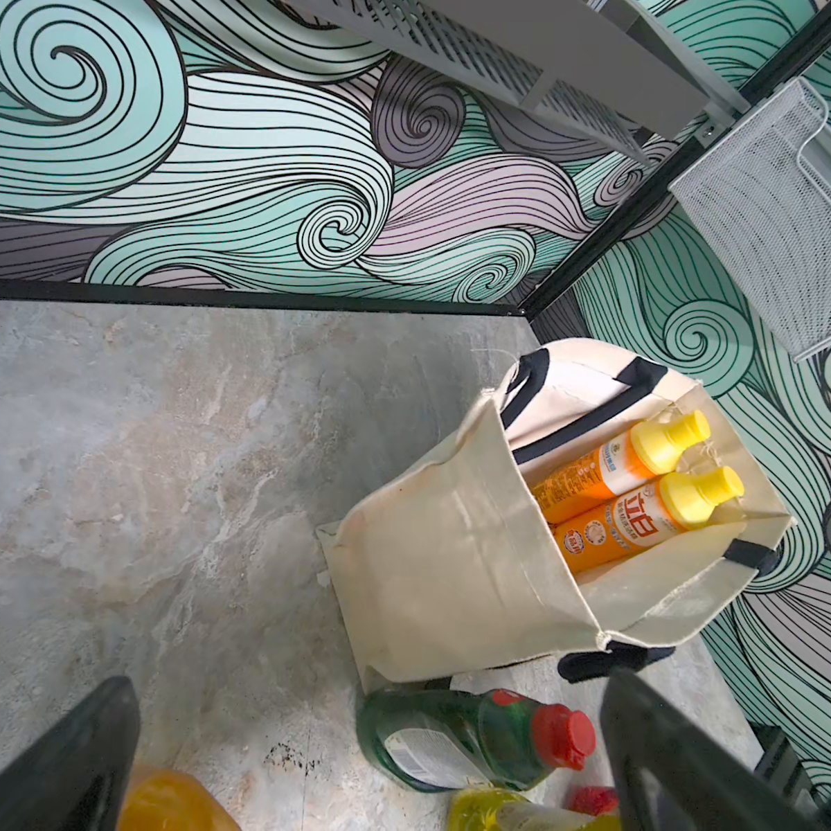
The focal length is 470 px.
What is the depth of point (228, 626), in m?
0.39
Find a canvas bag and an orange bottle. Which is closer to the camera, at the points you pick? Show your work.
Canvas bag: at (458, 590), depth ≈ 31.4 cm
Orange bottle: at (642, 454), depth ≈ 47.7 cm
Compare the depths: 31.4 < 47.7
Closer to the camera: canvas bag
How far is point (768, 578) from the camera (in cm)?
67.9
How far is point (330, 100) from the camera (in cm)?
43.8
